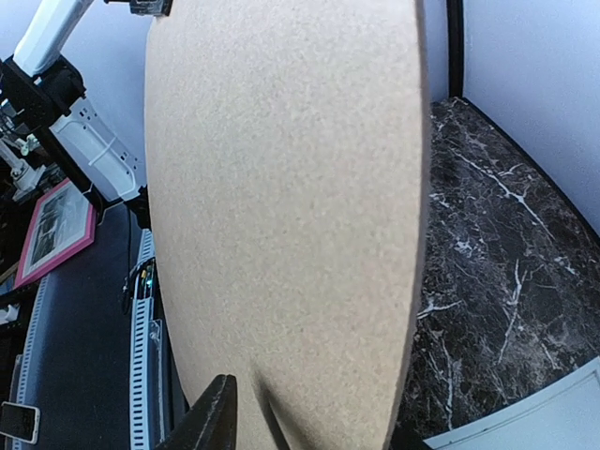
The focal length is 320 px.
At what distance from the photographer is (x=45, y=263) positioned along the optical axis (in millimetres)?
676

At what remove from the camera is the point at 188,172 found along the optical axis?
14.3 cm

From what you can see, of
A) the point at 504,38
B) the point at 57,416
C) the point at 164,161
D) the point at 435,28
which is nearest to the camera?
the point at 164,161

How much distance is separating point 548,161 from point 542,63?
0.637 feet

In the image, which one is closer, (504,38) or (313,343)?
(313,343)

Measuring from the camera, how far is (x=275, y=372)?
9.0 centimetres

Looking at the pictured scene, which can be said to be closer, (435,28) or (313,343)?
(313,343)

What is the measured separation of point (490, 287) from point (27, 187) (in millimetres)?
1562

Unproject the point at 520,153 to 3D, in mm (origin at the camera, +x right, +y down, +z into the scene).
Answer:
(474, -149, 536)

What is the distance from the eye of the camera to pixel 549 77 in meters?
0.405

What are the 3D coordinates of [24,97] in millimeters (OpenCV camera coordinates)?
(-394, -189, 334)

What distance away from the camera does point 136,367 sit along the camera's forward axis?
1.530ft

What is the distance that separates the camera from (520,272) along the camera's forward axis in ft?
1.312

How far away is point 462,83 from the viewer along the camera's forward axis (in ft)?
2.317

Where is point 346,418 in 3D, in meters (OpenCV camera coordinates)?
(0.012, 0.043, 0.062)

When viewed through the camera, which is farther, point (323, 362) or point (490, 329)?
point (490, 329)

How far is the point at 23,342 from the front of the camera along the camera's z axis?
1.865ft

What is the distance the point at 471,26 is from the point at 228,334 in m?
0.800

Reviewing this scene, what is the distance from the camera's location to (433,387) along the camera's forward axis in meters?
0.347

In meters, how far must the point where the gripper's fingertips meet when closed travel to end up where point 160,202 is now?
0.176

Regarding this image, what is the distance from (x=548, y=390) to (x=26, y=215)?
1.713 meters

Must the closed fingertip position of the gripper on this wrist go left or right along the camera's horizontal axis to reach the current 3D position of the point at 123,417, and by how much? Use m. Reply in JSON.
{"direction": "left", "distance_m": 0.276}

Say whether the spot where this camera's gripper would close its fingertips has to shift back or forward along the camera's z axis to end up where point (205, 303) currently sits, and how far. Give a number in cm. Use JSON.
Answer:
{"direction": "forward", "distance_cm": 5.8}

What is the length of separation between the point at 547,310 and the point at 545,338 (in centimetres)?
4.4

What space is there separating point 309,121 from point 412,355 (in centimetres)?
42.2

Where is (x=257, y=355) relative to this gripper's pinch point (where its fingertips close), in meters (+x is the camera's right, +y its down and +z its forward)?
(-0.012, -0.008, 0.007)

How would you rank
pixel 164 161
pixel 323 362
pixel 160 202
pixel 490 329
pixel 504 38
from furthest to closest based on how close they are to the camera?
pixel 504 38, pixel 490 329, pixel 160 202, pixel 164 161, pixel 323 362
